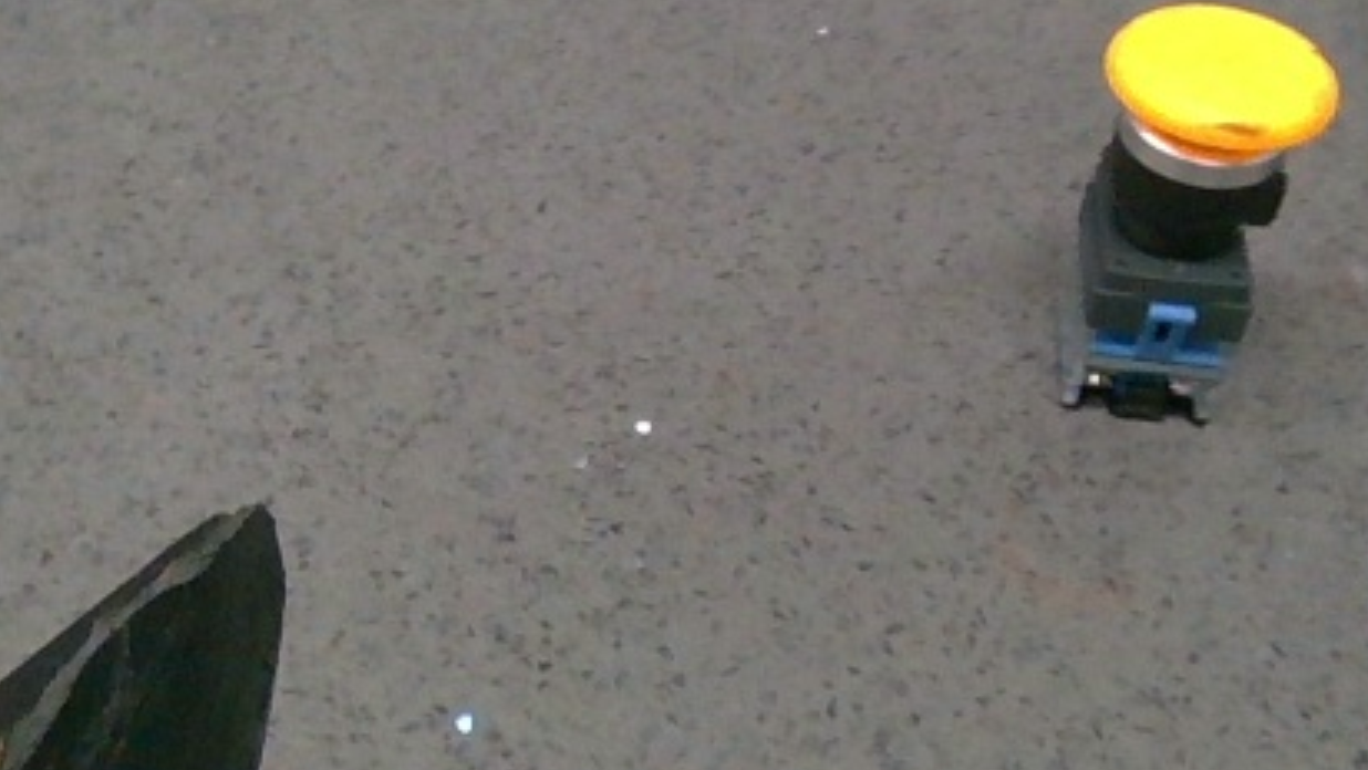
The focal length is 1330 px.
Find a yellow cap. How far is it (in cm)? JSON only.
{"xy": [1223, 81], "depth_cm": 22.3}
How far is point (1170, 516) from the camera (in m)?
0.245
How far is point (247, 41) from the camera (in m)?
0.373
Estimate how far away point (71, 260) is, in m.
0.304
